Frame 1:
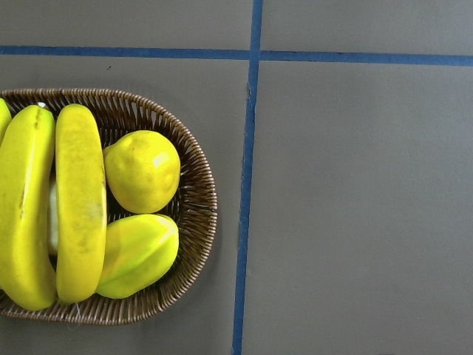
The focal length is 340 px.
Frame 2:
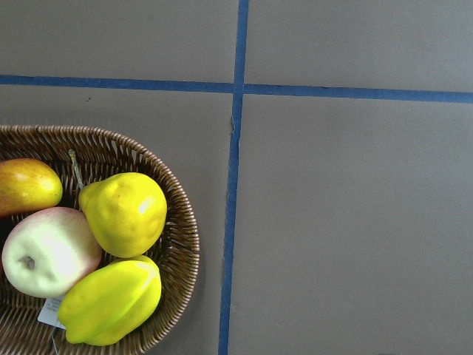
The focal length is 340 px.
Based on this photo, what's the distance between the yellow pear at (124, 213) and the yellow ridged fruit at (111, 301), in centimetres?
8.1 cm
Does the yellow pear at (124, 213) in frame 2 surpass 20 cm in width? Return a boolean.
False
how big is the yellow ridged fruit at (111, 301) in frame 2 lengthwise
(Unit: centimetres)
9.9 cm
